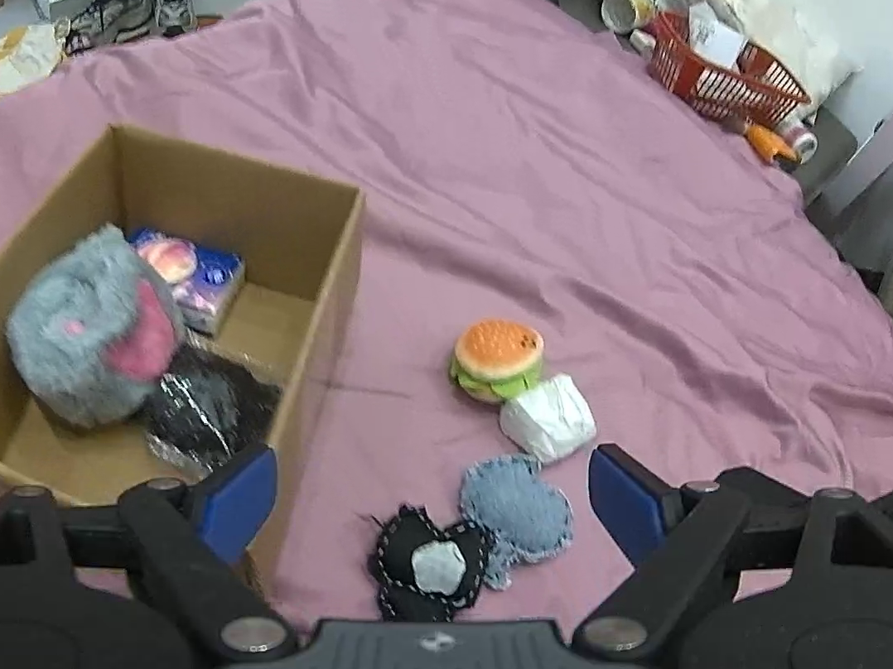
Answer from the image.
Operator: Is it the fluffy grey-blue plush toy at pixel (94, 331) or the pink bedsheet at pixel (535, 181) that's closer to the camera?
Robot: The fluffy grey-blue plush toy is the nearer one.
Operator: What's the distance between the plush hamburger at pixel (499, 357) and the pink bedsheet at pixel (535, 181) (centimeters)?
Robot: The distance is about 19.7 cm.
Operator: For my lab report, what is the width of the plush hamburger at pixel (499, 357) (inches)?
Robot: About 1.8 in.
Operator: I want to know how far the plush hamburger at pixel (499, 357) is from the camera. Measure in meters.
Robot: It's about 0.319 m away.
